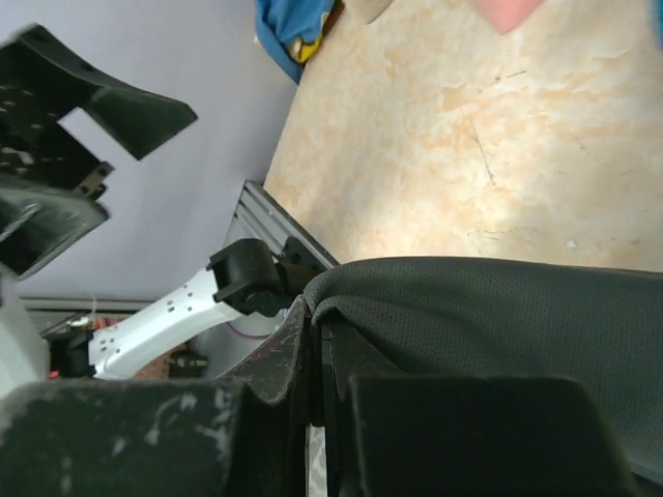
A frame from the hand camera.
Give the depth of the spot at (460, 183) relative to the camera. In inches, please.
Approximately 16.5 in.
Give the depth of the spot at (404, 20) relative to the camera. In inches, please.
Approximately 19.9 in.
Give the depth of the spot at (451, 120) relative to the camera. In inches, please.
Approximately 17.2 in.
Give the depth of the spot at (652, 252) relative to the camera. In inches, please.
Approximately 11.4 in.
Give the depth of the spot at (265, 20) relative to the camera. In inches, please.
Approximately 23.9 in.
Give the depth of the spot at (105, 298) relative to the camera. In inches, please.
Approximately 30.2 in.
